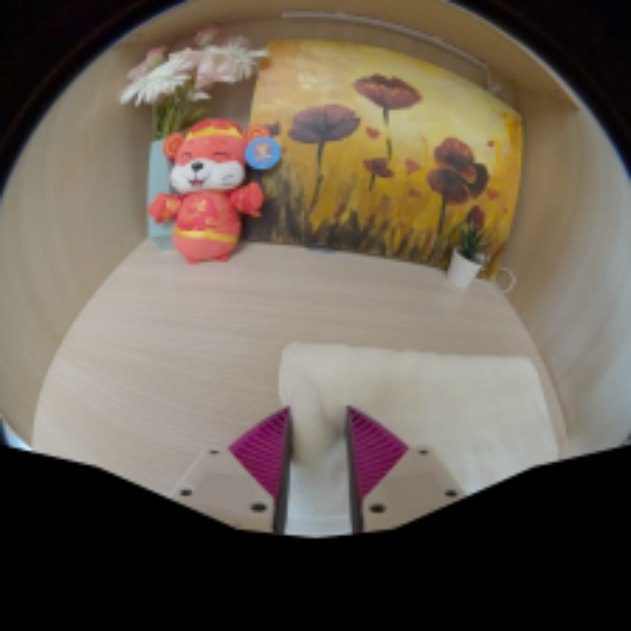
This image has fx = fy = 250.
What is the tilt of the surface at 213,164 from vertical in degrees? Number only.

29

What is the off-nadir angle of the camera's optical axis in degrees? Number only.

46

